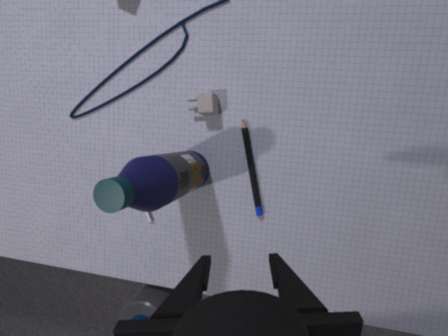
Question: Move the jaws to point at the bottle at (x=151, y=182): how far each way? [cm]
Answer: left 8, up 2

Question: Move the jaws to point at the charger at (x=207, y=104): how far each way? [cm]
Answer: left 4, up 8

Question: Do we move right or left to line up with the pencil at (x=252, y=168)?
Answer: right

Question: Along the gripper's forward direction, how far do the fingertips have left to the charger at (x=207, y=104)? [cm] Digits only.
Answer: 22

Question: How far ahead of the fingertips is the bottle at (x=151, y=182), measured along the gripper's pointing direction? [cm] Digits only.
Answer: 9

